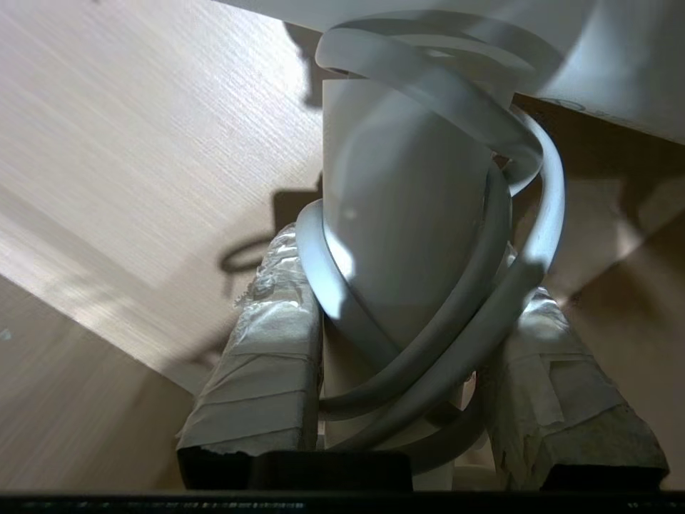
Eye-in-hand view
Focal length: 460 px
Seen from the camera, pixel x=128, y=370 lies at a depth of 26.2 cm.
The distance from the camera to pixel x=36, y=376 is 22.4 cm.
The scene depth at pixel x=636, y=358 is 19.5 cm.
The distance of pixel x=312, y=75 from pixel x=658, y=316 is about 19.0 cm.
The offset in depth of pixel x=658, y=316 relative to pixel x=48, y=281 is -5.1 cm.
